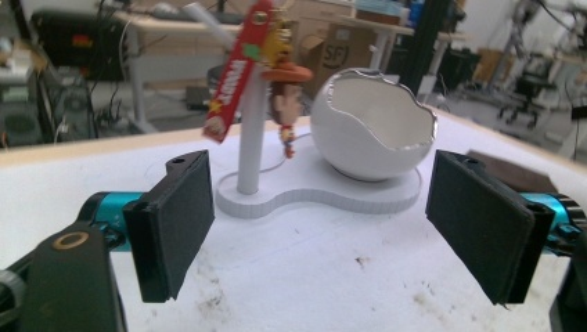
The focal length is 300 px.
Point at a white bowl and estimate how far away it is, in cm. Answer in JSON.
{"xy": [388, 125], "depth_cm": 37.6}
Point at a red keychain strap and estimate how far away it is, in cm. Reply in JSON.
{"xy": [245, 56], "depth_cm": 21.1}
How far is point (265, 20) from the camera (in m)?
0.201
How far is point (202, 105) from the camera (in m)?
2.158
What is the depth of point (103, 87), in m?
2.204
